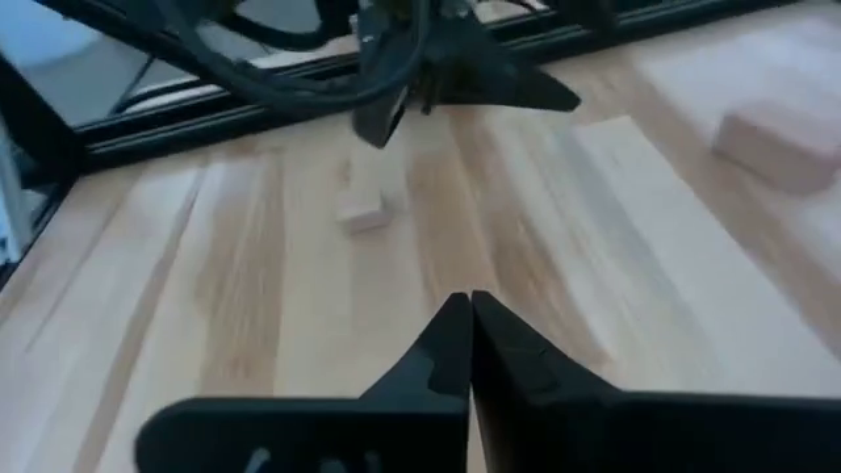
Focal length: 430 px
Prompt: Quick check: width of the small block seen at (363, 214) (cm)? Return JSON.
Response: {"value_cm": 3.7}

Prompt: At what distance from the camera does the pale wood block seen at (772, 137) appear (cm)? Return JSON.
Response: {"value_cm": 25.2}

